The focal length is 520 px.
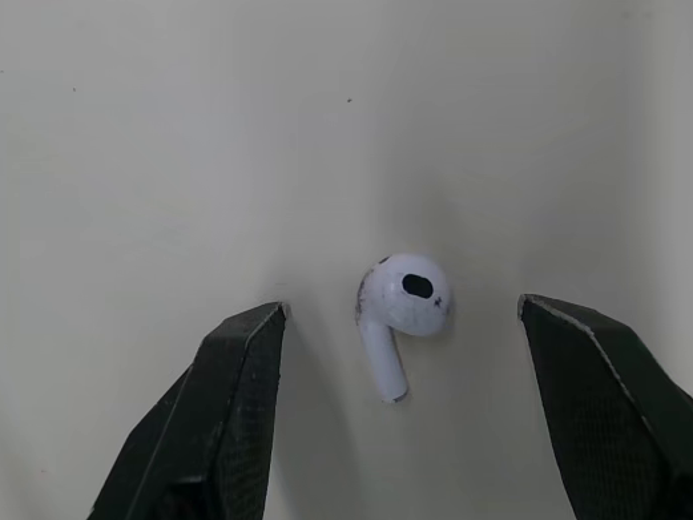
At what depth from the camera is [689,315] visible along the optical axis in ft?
0.334

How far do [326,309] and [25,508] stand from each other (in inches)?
3.04

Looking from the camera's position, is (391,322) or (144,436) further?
(391,322)

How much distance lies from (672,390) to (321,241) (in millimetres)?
61

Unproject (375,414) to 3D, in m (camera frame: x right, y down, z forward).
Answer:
(0.006, 0.031, 0.104)

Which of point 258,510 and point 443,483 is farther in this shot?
point 443,483

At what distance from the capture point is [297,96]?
0.310 feet

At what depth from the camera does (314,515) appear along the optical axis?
0.350ft

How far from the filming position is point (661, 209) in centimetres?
9.8

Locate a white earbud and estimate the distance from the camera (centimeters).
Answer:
(399, 306), 9.5 centimeters

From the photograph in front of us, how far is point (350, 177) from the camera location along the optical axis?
97 mm

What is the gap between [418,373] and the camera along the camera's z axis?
102 millimetres

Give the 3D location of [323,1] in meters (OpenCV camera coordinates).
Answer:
(-0.004, -0.045, 0.091)

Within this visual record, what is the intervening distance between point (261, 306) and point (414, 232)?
0.105 ft

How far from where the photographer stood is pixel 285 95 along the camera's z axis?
3.71 inches

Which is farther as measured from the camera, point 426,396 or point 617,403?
point 426,396

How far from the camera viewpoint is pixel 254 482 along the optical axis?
0.075 m

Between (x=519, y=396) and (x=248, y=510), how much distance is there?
5.8 cm
